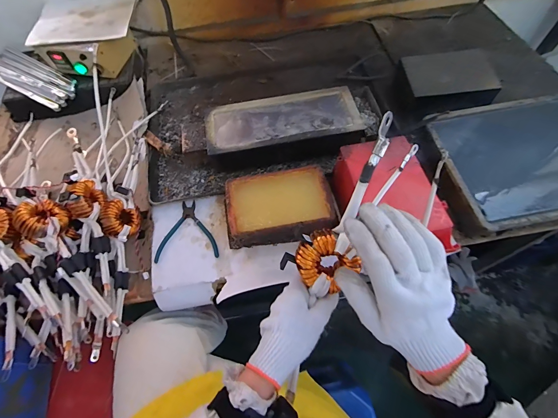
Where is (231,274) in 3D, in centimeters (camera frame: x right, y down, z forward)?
(-9.3, 12.9, 58.3)

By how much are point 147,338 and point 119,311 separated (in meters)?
0.072

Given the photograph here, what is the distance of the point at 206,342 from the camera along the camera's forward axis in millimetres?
611

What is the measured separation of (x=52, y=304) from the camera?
1.642 ft

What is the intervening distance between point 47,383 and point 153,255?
0.305 m

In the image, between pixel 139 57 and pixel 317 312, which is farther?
pixel 139 57

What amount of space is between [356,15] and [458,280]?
1.117 m

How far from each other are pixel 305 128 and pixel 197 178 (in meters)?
0.276

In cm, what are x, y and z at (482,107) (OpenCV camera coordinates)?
(47.9, -23.9, 70.0)

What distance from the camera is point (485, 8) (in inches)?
43.18

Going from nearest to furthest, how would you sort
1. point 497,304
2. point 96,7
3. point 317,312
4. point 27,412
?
point 317,312
point 27,412
point 96,7
point 497,304

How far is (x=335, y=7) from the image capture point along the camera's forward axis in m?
0.970

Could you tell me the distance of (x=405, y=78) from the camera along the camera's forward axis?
740 millimetres

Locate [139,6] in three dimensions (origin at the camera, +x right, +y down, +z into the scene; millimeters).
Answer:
(-416, -606, 891)

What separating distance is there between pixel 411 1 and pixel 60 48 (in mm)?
1088

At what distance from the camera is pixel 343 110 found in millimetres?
673

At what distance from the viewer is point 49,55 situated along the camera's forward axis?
2.575 ft

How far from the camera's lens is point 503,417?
0.281m

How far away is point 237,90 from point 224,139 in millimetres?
264

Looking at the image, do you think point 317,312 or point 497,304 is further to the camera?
point 497,304

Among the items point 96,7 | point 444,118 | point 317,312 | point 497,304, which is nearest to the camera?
point 317,312

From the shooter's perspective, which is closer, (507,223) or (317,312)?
(317,312)

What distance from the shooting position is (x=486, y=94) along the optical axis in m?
0.706
